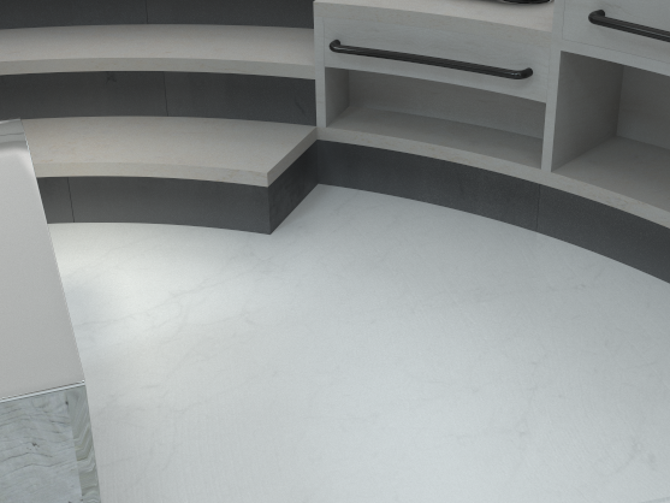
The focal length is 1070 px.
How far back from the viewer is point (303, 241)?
2.72 metres

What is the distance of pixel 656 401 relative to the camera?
6.81 ft

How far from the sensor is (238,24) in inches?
129

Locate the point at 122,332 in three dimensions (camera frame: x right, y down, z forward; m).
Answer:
(-0.47, 0.18, 2.34)

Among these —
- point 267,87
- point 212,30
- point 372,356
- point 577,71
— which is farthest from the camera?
point 212,30

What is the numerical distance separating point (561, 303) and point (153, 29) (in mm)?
1564

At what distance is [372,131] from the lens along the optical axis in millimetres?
2921

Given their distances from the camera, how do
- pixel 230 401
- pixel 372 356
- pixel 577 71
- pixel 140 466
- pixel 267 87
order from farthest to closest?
pixel 267 87, pixel 577 71, pixel 372 356, pixel 230 401, pixel 140 466

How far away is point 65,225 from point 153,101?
463 millimetres

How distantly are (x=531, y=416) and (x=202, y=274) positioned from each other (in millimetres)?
913

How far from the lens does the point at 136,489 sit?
6.12 ft

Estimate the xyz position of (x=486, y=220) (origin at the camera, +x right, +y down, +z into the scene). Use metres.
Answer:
(0.40, -0.08, 2.81)

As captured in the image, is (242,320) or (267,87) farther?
(267,87)

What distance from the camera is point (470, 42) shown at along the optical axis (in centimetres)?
265

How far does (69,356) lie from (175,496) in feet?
2.20

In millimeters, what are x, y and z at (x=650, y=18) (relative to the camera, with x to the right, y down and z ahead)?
(680, -502, 2316)

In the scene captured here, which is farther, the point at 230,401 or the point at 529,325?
the point at 529,325

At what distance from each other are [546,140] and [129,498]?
1365mm

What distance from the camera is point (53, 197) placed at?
2808mm

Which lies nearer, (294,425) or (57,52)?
(294,425)

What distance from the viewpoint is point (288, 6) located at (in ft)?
10.5

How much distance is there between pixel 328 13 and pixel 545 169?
0.70m

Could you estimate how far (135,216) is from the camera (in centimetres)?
282
